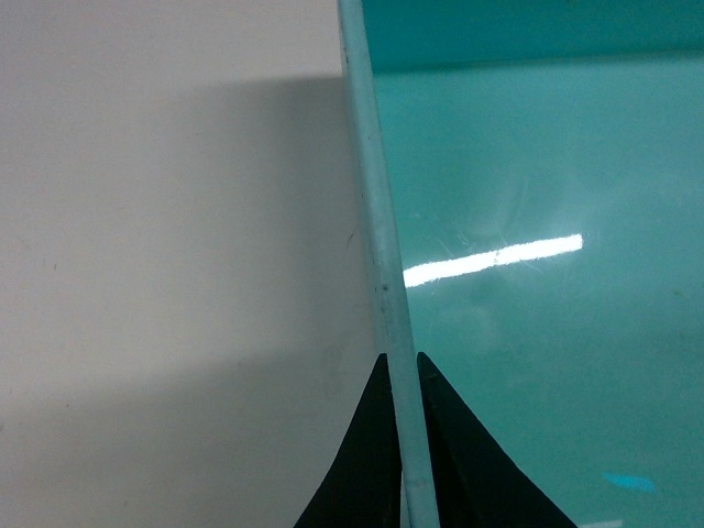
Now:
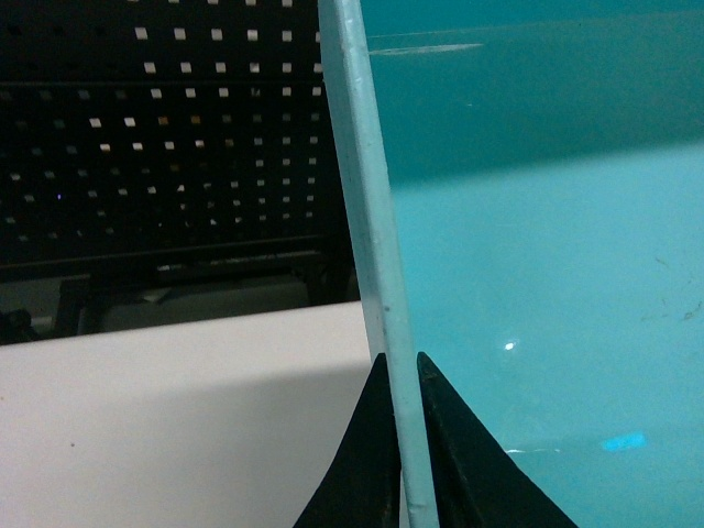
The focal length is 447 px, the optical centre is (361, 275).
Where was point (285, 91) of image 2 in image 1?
out of view
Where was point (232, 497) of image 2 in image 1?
[190, 198]
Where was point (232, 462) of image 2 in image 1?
[189, 138]
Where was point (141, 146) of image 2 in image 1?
out of view
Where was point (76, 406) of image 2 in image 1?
out of view
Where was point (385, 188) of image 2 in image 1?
moved
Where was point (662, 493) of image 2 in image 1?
out of view
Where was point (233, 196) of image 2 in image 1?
out of view
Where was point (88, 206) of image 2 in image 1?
out of view
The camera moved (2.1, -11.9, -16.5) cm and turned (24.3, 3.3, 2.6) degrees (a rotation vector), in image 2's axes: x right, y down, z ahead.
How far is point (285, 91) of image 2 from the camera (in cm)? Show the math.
Same point in image 1: out of view, so can't triangulate
Depth by eye ≈ 56.8 cm
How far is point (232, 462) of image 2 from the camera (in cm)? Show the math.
Same point in image 1: (189, 138)
Lens distortion: small
Without the rotation = (189, 138) rotated by (-24.3, -3.3, -2.6) degrees = (163, 339)
Disparity in y = 339 - 462 = -123 px
Pixels from centre = 339 - 275 = 64 px
Depth = (focal length · move down - pixels from centre · move ahead) / disparity = (447 · (-11.9) - 64 · (-16.5)) / (-123) = (-5319.3 - (-1056)) / (-123) = -4263.3 / (-123) = 34.7 cm
